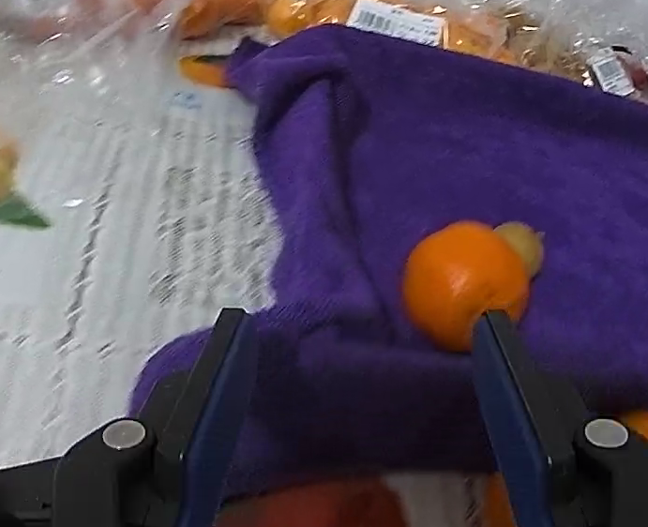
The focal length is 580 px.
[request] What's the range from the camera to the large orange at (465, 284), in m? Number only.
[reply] 0.173
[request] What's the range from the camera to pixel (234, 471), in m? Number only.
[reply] 0.145
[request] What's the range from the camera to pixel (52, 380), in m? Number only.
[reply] 0.159
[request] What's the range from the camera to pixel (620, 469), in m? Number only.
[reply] 0.069
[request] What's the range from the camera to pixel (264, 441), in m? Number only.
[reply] 0.147
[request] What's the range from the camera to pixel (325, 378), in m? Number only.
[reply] 0.144
